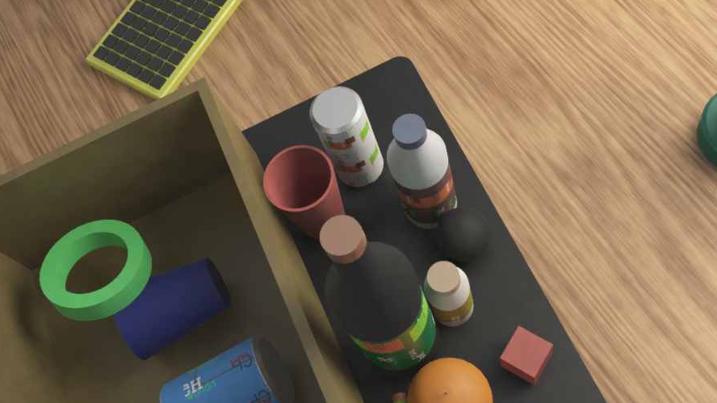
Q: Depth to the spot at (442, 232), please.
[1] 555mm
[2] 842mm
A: [2]
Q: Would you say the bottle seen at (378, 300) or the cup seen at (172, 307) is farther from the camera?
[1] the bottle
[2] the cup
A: [2]
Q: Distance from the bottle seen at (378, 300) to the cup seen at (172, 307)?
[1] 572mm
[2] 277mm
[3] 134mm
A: [2]
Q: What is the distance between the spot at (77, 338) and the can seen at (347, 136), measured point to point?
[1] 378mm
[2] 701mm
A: [1]
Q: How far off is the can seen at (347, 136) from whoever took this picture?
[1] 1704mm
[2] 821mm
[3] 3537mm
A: [2]
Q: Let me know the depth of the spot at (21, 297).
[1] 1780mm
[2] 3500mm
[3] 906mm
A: [3]
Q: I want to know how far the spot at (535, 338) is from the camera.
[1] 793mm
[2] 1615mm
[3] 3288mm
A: [1]
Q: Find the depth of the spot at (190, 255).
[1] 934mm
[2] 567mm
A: [1]
